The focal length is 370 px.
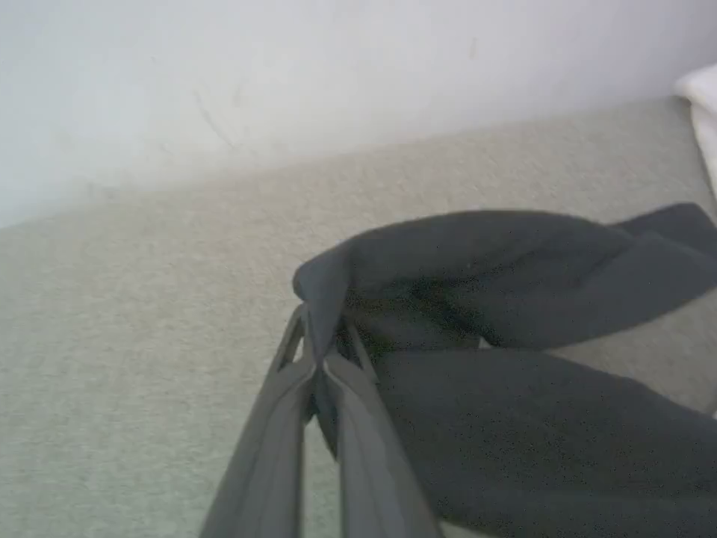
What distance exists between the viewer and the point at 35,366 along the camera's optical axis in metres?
0.19

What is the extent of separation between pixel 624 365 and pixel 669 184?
0.483 feet

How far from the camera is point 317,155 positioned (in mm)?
424

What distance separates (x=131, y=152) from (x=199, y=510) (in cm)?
37.1

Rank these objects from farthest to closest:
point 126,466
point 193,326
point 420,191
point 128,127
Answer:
point 128,127 → point 420,191 → point 193,326 → point 126,466

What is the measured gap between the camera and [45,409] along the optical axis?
173 mm

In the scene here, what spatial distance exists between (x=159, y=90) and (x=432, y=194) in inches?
10.92

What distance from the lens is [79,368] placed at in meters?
0.19

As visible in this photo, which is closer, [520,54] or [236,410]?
[236,410]

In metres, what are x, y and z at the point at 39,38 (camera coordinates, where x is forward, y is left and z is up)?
(0.274, 0.263, 0.191)

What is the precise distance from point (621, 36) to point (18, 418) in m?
0.57

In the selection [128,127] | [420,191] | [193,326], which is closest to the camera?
[193,326]

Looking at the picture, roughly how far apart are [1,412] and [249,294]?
13.9cm

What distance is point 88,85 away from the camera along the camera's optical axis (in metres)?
0.31

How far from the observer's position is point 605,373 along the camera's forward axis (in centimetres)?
16.1

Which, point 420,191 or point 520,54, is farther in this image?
point 520,54

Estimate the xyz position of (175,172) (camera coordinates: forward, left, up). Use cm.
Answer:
(40.8, 20.9, 11.1)

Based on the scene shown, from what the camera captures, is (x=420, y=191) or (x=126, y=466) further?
(x=420, y=191)

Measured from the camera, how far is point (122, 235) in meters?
0.25

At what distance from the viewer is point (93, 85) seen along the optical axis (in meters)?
0.32

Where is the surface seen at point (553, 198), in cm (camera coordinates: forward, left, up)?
(23.9, -12.1, 4.4)

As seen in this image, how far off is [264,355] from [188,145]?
301 millimetres

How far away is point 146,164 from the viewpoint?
0.40 meters
